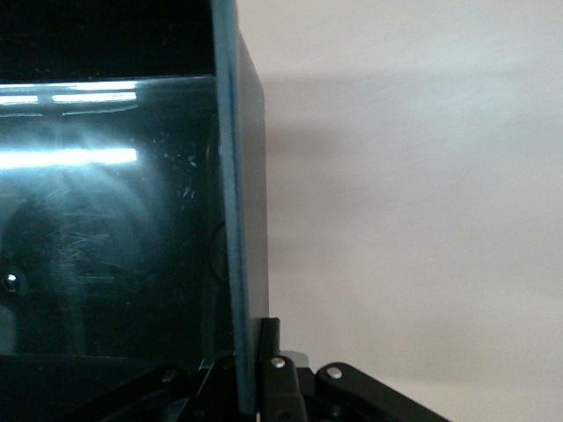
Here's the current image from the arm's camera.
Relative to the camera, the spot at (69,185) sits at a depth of 0.204 m.
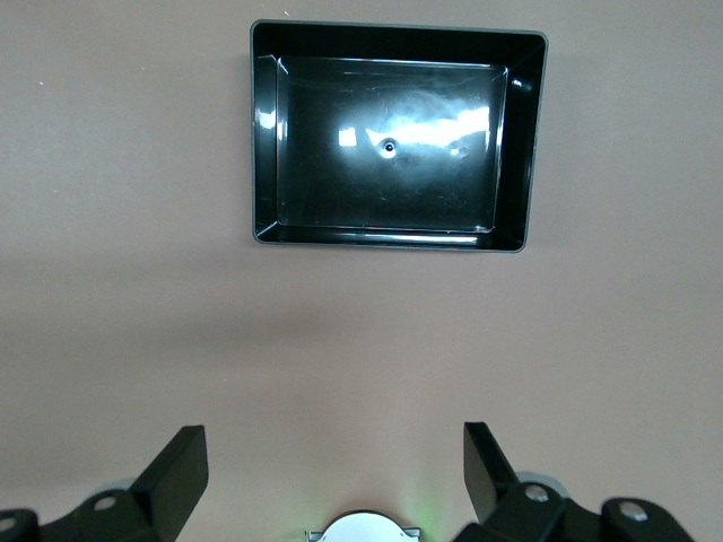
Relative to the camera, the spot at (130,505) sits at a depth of 0.104 m.
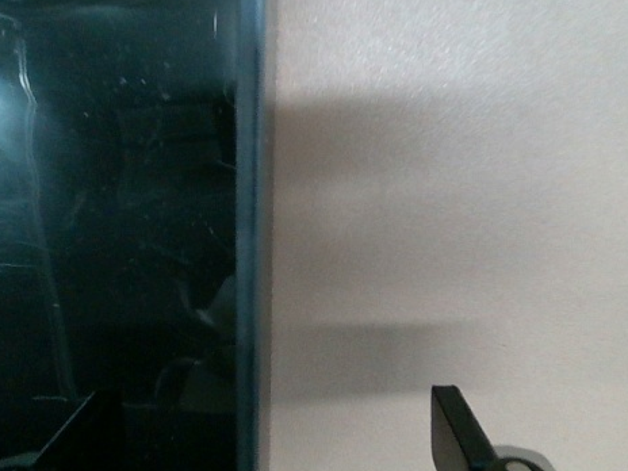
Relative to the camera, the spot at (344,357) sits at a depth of 0.200 m.
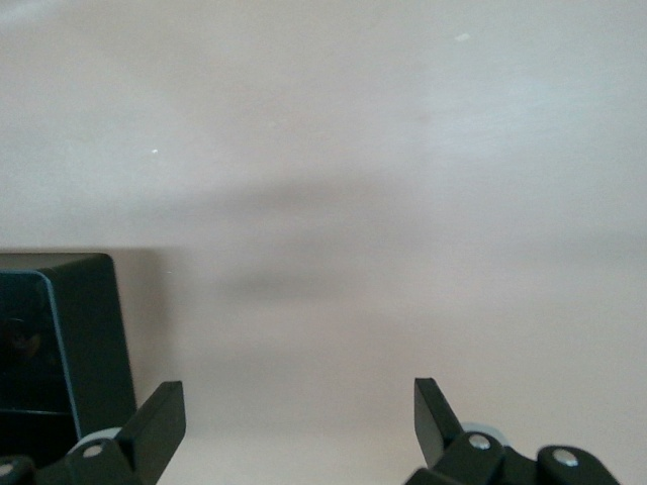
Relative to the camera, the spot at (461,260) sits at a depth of 0.402 m.
